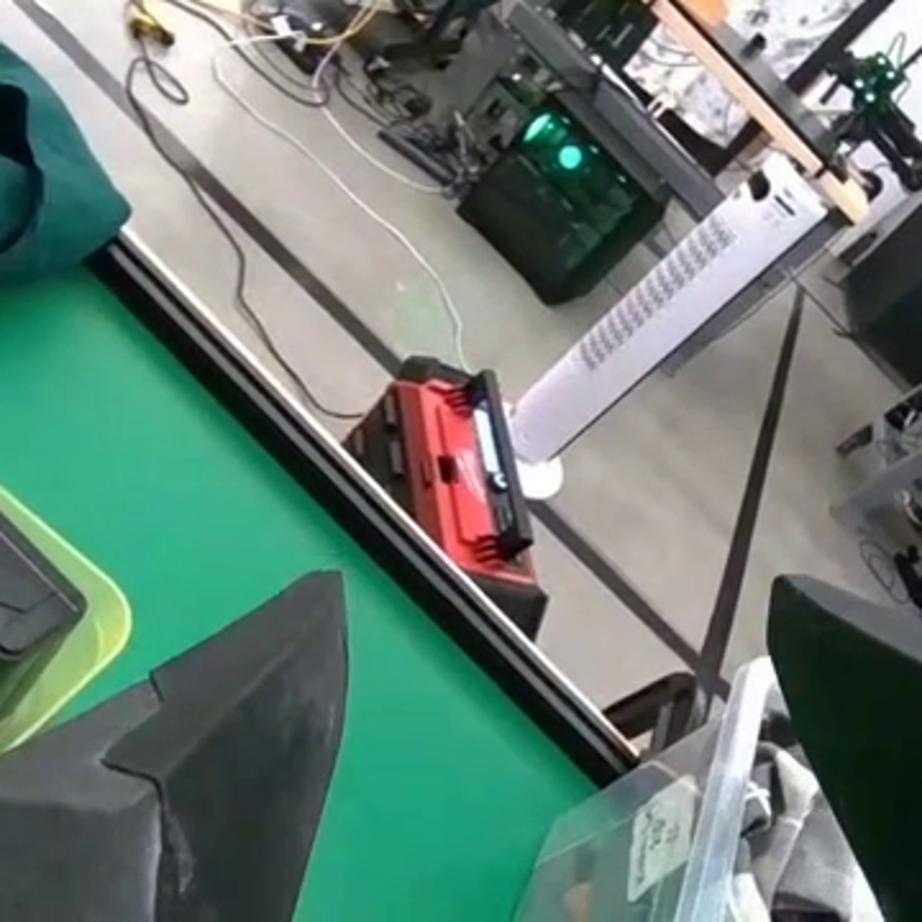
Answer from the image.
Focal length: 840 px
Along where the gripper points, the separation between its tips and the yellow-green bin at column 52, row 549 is 15 centimetres.
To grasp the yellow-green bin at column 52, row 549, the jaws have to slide left.
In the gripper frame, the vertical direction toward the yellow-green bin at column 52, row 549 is down.
